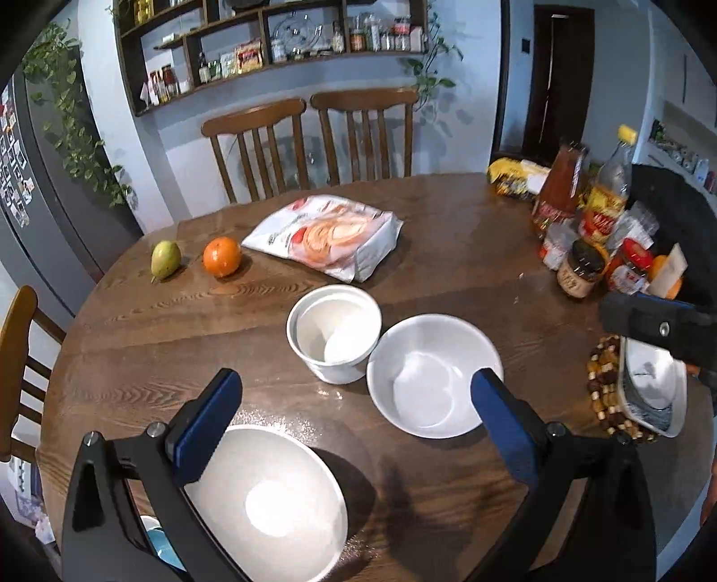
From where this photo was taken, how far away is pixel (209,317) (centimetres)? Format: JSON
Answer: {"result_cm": 33.3}
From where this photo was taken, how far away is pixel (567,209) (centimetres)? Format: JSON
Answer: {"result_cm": 32.6}
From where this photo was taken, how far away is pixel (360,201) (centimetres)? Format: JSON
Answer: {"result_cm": 49.4}
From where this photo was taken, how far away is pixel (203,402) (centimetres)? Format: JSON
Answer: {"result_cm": 7.9}
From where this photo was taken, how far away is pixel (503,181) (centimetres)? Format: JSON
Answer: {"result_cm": 47.6}
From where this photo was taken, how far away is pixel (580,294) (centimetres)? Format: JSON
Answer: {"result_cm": 28.7}
